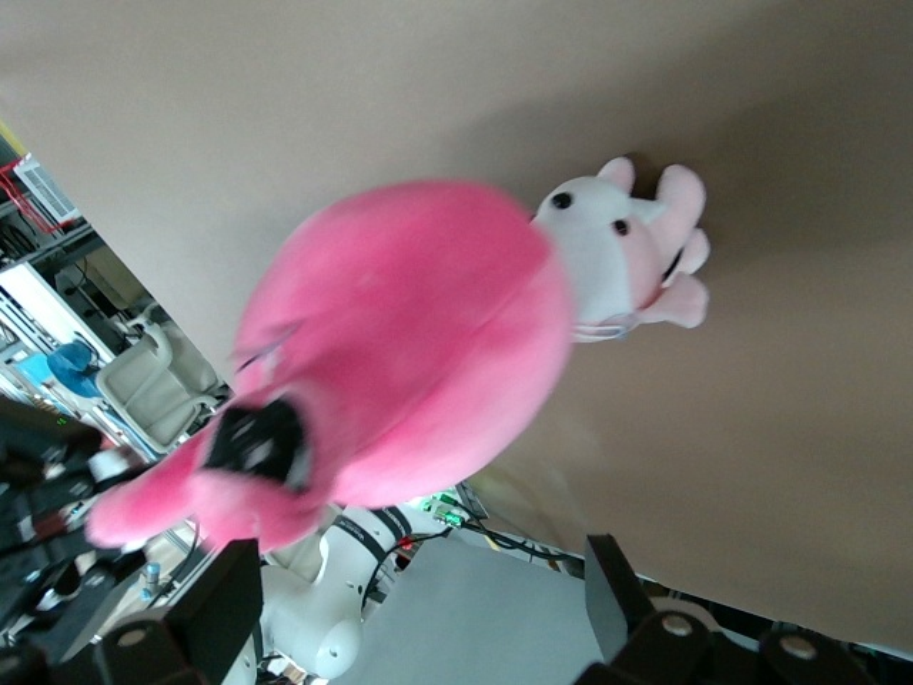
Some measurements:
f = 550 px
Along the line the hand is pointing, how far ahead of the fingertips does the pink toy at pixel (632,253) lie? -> 20.2 cm
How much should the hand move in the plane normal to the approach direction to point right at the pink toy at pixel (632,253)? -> Right 12.4 cm, then up 9.6 cm
